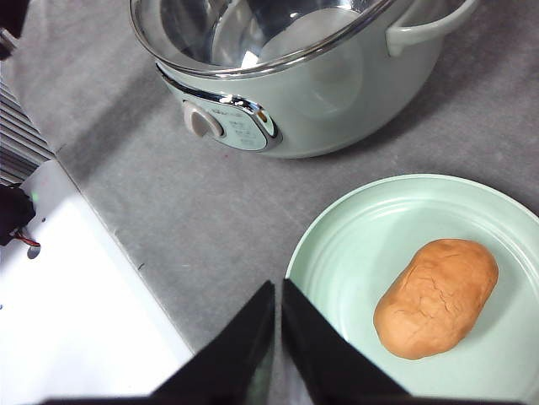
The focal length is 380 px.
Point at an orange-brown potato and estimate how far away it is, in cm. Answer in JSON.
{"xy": [435, 296], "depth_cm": 23.3}
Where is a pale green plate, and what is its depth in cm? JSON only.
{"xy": [370, 245], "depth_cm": 30.9}
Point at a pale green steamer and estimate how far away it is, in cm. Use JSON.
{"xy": [320, 92], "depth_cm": 26.1}
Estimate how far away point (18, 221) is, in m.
0.448
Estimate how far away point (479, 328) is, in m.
0.266
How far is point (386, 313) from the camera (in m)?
0.245
